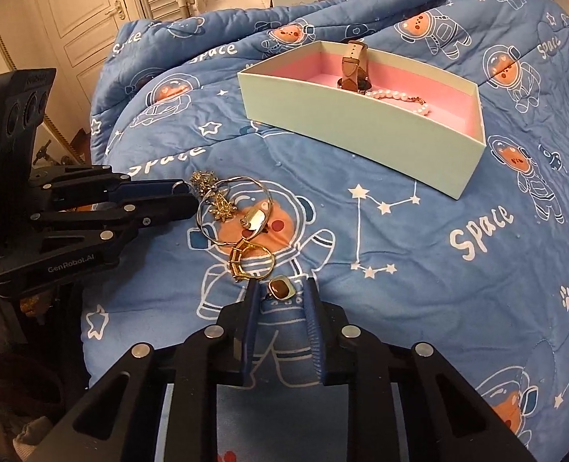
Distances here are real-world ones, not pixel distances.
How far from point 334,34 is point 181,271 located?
375mm

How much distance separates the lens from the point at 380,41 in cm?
25.9

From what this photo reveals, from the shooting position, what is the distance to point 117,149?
0.699 ft

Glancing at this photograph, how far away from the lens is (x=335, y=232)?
5.47 inches

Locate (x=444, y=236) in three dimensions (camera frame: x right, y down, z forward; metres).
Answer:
(0.099, 0.004, 0.129)

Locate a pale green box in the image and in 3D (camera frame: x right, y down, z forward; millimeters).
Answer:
(360,136), at (54, -66, 158)

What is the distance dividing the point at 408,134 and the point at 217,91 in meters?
0.222

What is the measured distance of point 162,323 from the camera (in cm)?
10.8

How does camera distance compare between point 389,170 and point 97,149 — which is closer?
point 389,170

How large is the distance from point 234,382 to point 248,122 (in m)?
0.210

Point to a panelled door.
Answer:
(78, 21)

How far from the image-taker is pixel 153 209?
0.132m

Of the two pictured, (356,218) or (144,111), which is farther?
(144,111)

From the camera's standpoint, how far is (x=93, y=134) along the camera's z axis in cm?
28.5

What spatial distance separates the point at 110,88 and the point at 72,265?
1.108 feet

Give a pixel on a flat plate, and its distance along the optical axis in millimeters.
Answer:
(254, 218), 148 millimeters

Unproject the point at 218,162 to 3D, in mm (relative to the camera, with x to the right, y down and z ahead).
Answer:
(-51, -53, 181)

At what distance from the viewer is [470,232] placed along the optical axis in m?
0.126

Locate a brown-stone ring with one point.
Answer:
[278,289]

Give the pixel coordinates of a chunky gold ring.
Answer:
(250, 261)

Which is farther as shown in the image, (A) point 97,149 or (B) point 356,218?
(A) point 97,149

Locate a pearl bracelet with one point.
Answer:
(390, 95)

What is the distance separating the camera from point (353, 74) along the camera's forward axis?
20.7 centimetres
